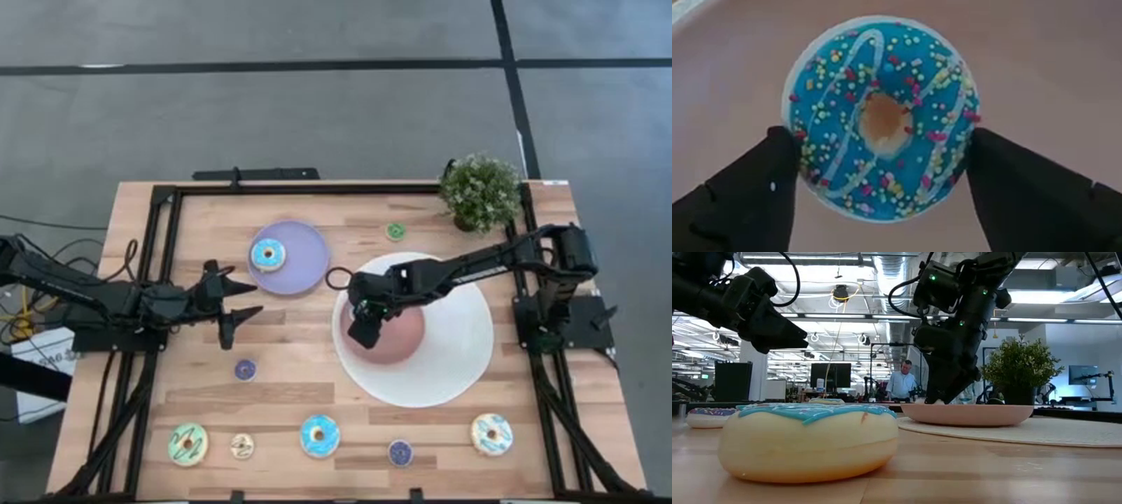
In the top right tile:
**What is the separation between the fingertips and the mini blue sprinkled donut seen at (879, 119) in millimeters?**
About 12 mm

